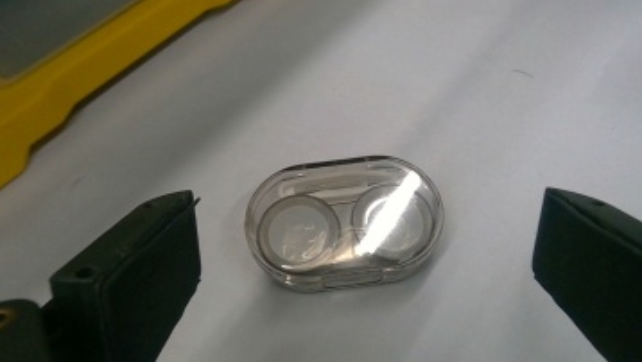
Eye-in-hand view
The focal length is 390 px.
Quick one: depth of the point at (320, 280)?
0.118 m

What is the depth value of the point at (223, 303)?
0.126 m

How far is the point at (223, 303) located from the point at (273, 350)?
0.022 m

Please report the distance between the lens and the point at (260, 303).
0.125 m

